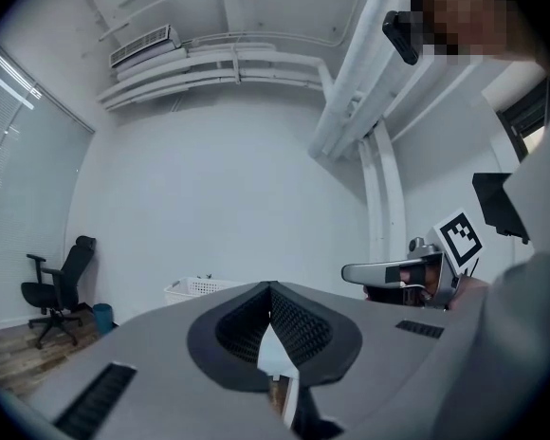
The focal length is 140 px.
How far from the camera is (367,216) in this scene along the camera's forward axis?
3.882ft

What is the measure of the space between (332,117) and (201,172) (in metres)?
1.131

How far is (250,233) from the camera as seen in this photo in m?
1.088

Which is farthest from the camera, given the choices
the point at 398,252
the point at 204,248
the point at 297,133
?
the point at 297,133

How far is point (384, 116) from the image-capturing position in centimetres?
74.0

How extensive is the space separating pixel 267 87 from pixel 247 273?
207.7cm

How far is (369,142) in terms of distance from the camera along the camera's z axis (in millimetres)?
858

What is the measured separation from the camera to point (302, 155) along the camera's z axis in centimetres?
122.9

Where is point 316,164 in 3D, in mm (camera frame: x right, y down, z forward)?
(379, -502, 1223)

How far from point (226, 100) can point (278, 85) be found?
27.48 inches

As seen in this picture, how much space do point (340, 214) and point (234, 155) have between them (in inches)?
42.39

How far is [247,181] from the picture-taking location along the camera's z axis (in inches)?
45.46

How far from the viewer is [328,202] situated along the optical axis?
1.173 metres

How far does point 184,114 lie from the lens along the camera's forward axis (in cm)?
124.4

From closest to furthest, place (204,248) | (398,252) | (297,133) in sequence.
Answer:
1. (398,252)
2. (204,248)
3. (297,133)

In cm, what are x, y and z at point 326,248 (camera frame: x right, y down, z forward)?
(41.4, 23.4, 111.1)

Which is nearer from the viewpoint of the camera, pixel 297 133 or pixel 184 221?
pixel 184 221

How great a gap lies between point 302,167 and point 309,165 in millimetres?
68

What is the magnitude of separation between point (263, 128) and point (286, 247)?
3.754 ft

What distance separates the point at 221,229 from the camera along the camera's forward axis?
1.079 meters

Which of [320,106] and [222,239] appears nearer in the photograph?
[222,239]

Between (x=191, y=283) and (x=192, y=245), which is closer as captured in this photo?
(x=191, y=283)

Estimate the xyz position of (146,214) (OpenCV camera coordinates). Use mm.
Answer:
(-1200, -32, 1057)
